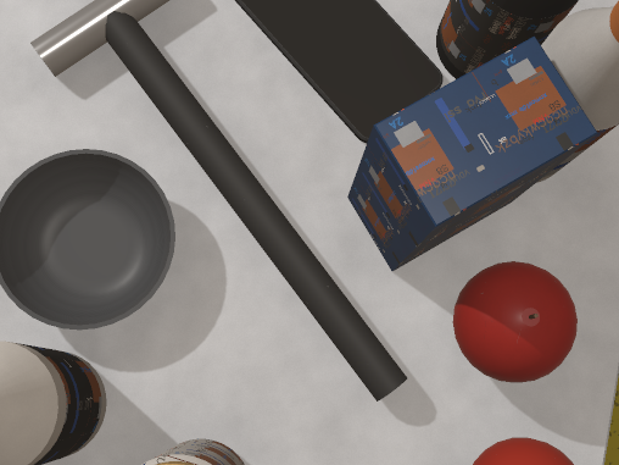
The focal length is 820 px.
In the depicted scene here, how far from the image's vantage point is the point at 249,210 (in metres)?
0.535

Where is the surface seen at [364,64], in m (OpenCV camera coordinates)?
(0.039, -0.117, 0.574)

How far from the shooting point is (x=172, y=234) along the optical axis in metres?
0.523

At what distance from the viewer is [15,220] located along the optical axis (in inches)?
21.01

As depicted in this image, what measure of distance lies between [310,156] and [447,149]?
175mm

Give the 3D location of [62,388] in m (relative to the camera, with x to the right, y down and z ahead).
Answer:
(-0.129, 0.082, 0.430)

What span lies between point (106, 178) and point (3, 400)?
0.197m

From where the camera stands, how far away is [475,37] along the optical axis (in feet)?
1.698

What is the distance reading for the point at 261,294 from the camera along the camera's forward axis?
1.803 feet

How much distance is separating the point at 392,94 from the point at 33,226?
0.847 feet

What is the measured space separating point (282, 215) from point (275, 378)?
10.8 cm

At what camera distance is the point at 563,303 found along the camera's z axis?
0.492 meters

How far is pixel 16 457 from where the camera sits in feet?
1.318

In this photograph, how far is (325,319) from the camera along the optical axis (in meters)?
0.525

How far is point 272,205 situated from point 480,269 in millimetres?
148

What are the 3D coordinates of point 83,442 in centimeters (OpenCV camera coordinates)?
(-13.9, 12.9, 50.4)

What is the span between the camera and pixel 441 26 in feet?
1.863

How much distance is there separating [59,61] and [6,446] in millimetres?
270
